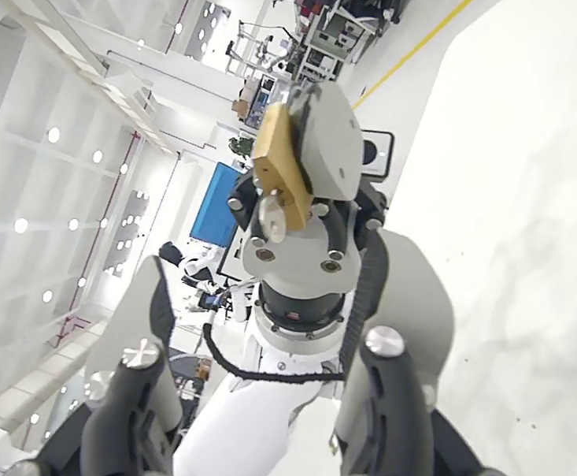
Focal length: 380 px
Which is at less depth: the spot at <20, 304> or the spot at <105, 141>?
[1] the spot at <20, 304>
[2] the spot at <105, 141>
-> 1
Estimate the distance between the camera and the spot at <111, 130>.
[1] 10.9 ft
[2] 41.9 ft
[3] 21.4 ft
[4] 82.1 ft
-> 3
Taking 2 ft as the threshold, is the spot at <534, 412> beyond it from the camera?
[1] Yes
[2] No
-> 2
